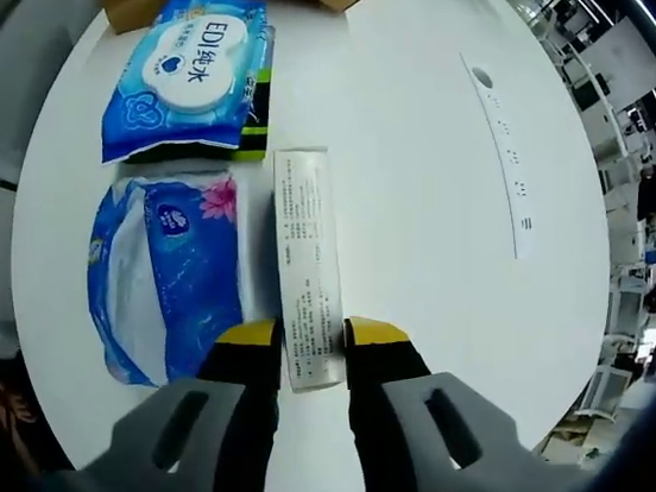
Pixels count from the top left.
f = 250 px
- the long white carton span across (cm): 3
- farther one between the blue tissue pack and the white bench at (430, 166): white bench
